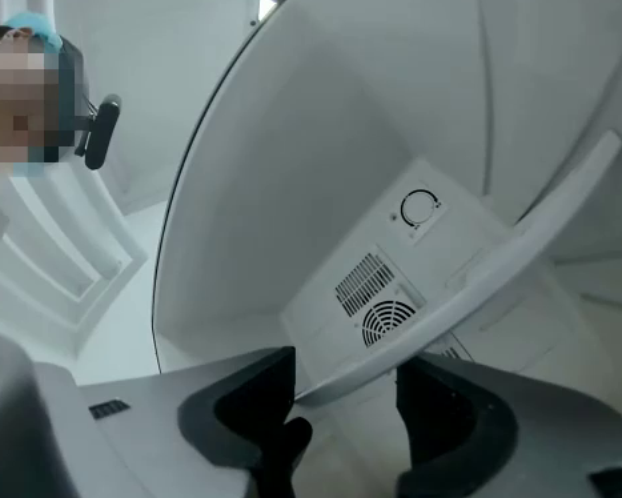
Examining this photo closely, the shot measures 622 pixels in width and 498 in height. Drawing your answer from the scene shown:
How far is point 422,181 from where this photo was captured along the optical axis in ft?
0.666

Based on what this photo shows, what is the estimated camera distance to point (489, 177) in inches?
4.39

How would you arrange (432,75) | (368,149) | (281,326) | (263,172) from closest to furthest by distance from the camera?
(432,75)
(263,172)
(368,149)
(281,326)

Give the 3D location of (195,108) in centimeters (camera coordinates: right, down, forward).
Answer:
(-109.4, -126.2, 154.4)

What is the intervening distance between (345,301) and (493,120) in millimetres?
251

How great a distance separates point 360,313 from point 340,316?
3.5cm

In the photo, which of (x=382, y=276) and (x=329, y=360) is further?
(x=329, y=360)

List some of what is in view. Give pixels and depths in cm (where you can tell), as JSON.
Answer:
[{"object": "fan grille", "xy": [384, 317], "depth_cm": 21.8}, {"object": "rail", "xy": [504, 250]}]

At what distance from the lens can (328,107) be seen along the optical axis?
13.4cm

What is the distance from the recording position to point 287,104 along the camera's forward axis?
12.2cm

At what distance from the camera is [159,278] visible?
0.600 feet

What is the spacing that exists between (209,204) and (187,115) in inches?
83.68

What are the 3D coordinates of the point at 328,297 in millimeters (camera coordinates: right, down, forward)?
(25, 72, 291)

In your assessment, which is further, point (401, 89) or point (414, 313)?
point (414, 313)

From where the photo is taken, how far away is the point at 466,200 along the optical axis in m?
0.167

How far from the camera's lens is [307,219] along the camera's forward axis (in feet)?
0.717

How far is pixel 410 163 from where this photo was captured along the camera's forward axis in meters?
0.210

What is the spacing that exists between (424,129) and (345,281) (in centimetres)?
20.4
